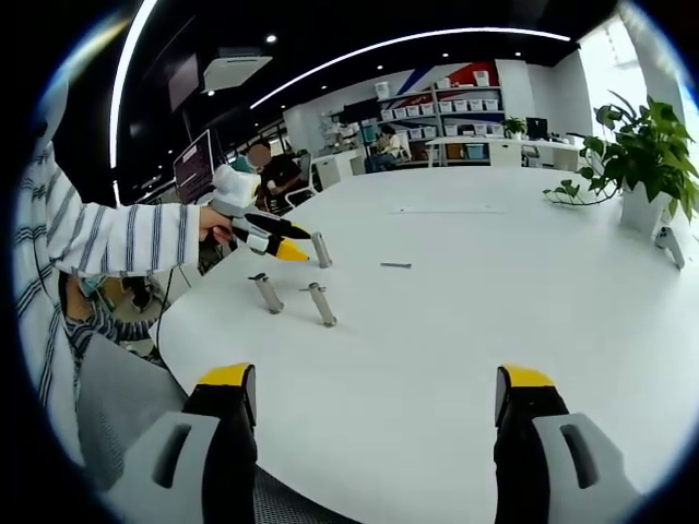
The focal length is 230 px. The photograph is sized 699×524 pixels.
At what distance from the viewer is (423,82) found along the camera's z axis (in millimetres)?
4058

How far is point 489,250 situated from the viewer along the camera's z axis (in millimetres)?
344

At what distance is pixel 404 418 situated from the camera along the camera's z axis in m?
0.166

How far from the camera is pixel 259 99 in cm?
387.3

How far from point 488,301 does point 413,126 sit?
221.61 inches

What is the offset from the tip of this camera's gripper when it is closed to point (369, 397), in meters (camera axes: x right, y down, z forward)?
(0.001, 0.062, 0.066)

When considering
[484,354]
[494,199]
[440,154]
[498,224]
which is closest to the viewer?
[484,354]

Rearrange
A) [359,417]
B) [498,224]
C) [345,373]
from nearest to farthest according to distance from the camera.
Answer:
[359,417], [345,373], [498,224]

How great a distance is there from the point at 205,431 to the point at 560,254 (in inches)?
18.28

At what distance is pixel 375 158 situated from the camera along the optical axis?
3946mm

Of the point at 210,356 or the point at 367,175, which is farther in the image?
the point at 367,175

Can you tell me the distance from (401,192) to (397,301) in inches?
20.70

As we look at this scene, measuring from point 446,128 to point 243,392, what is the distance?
561.7 centimetres

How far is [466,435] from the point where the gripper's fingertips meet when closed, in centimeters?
11.0

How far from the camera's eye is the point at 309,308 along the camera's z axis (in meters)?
0.328

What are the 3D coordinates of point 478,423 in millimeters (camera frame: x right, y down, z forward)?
(95, 130, 142)

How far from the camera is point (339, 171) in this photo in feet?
11.265

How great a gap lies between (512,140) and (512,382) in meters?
3.239

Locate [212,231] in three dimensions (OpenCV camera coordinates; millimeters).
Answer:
(-241, -55, 307)

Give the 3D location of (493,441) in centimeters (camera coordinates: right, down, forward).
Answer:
(10.3, 14.0, 12.2)

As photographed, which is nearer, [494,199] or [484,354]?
[484,354]

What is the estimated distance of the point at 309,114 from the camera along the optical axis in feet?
17.621

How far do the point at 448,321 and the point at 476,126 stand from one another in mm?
5400

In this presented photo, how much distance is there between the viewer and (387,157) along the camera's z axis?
4036mm

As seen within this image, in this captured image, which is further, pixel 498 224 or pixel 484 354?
pixel 498 224

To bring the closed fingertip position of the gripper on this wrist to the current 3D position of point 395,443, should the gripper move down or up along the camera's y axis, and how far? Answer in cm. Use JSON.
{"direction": "down", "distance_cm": 8.4}

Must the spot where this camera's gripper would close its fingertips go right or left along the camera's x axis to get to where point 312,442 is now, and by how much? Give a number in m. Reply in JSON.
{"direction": "left", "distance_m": 0.050}
